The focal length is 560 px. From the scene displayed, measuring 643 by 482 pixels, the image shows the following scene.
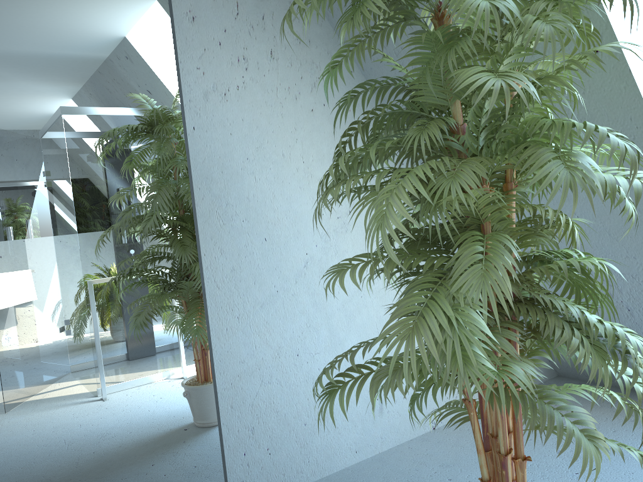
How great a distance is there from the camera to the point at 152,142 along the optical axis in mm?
2077

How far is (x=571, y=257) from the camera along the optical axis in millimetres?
1455

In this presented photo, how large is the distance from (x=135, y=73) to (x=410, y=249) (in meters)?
1.27

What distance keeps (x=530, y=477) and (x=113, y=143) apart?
209 cm

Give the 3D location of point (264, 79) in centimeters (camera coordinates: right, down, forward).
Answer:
(-24, -68, 233)

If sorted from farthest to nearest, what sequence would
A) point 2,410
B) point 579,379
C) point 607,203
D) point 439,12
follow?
1. point 579,379
2. point 607,203
3. point 2,410
4. point 439,12

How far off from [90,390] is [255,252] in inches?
31.3

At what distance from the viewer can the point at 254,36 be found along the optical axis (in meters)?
2.31

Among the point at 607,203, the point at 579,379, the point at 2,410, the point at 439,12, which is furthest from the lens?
the point at 579,379

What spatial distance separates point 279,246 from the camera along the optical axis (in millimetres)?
2358

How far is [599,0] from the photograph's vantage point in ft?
3.59

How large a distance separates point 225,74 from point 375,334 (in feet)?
4.43

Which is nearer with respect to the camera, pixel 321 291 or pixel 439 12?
pixel 439 12

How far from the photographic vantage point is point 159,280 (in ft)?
6.83

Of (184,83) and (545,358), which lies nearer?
(184,83)

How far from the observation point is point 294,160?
7.89 ft

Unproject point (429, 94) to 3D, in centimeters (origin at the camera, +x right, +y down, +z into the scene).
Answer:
(28, -38, 146)

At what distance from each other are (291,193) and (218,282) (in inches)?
19.8

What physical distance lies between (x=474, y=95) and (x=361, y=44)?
418 millimetres

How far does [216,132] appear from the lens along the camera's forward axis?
2.21 meters

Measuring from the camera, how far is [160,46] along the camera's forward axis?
210cm

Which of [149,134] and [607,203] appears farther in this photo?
[607,203]

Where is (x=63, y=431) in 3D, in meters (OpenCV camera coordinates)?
(-0.87, 0.65, 1.89)
